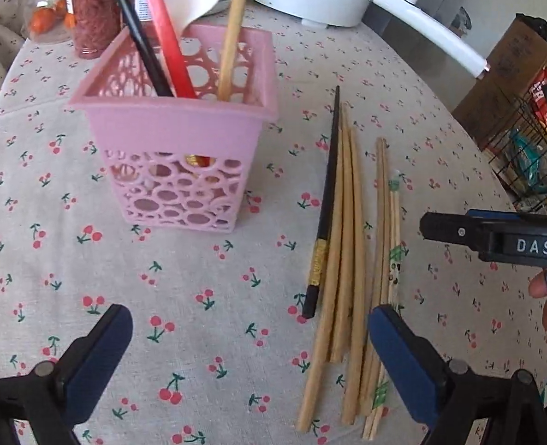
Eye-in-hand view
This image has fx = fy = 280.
Q1. I need to know: is pixel (179, 350) nearer the camera than pixel (310, 123) is? Return JSON.
A1. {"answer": true}

Q2. Does pixel (20, 286) sit beyond the 0.07 meters mark from the camera? Return JSON.
A2. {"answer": true}

Q3. Find the depth of pixel (267, 384). (in metres) Return JSON.
A3. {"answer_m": 0.139}

Q4. Looking at this photo, what's the depth of pixel (24, 185)? (in metres) Return JSON.
A4. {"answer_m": 0.148}

